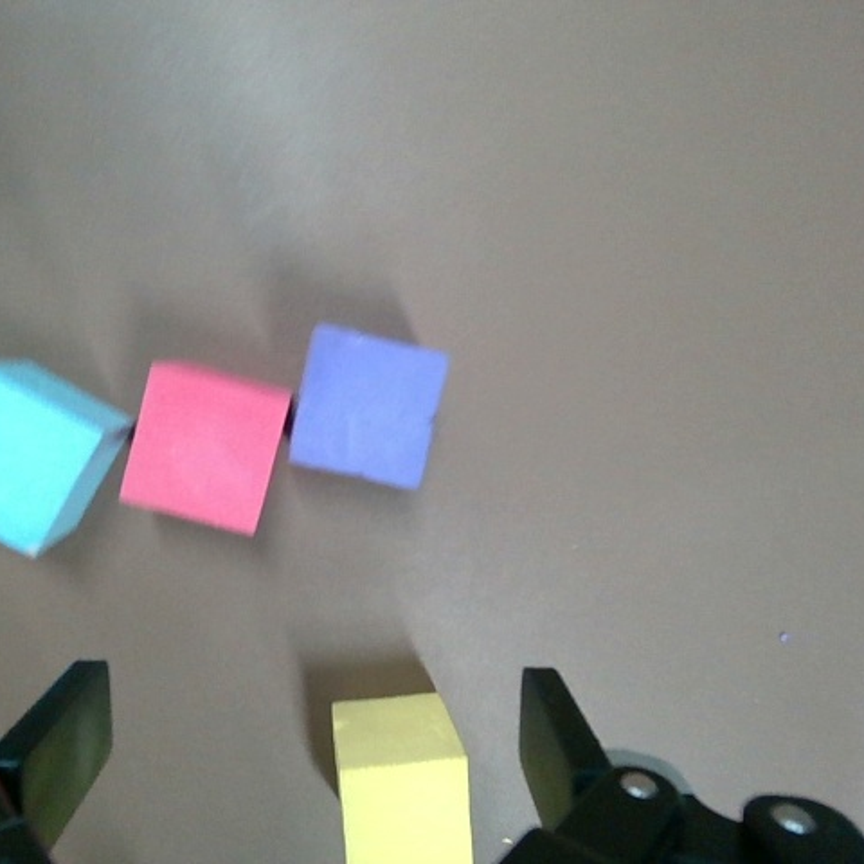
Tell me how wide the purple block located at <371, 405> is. 2.3 inches.
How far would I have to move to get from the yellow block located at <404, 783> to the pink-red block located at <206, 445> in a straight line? 6.9 inches.
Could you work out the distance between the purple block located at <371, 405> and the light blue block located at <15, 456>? 5.9 inches.
